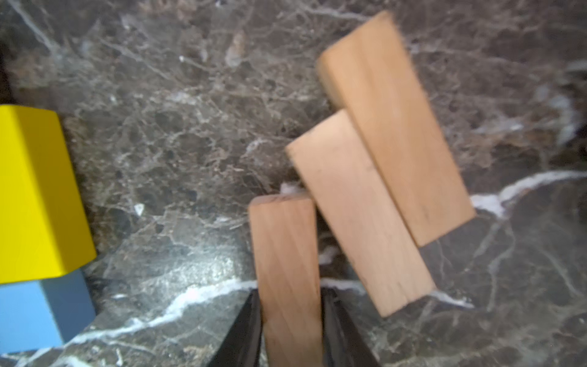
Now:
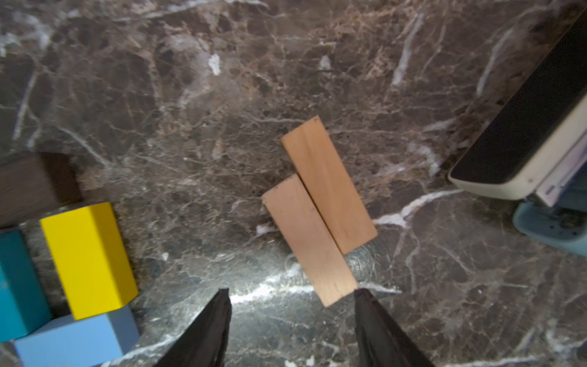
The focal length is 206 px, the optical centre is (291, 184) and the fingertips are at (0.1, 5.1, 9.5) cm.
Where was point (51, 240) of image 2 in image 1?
out of view
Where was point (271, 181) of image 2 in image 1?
[313, 116]
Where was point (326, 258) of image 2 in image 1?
[389, 246]
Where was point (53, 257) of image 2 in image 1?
out of view
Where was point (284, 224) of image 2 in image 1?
[321, 189]
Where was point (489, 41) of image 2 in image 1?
out of view
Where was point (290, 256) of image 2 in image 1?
[324, 235]
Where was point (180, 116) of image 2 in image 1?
out of view
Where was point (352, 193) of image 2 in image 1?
[442, 152]
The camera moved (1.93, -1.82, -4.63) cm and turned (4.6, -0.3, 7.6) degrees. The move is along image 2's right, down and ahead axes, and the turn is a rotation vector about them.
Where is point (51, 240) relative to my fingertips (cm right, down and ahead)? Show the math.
In image 1: out of view, so can't triangulate
Depth ≈ 11.8 cm
Right of the camera ≈ -13.8 cm
Down from the camera ≈ 3.0 cm
Offset = (right, down, depth) - fingertips = (-13.8, 3.0, 11.8) - (0.1, 5.1, 9.5) = (-13.9, -2.1, 2.3) cm
Is that point where the fingertips would close? no
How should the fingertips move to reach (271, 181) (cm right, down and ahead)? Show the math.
In image 1: (313, 116)
Lens distortion: small
Without the rotation = (313, 116) rotated by (-4.6, 0.3, -7.6) degrees = (306, 132)
Parallax in y = 132 - 181 = -49 px
Pixels from centre = 132 - 184 = -52 px
Depth = (focal length * move down - pixels from centre * move ahead) / parallax = (206 * (-1.82) - (-52) * (-4.63)) / (-49) = (-374.92 - 240.76) / (-49) = -615.68 / (-49) = 12.6 cm
Right of the camera = (x - centre x) * depth / focal length = (271 - 291) * 12.6 / 206 = -1.2 cm
Down from the camera = (y - centre y) * depth / focal length = (181 - 184) * 12.6 / 206 = -0.2 cm
Offset = (right, down, depth) - fingertips = (-1.2, -0.2, 12.6) - (0.1, 5.1, 9.5) = (-1.3, -5.3, 3.1) cm
Is that point where the fingertips would close? no
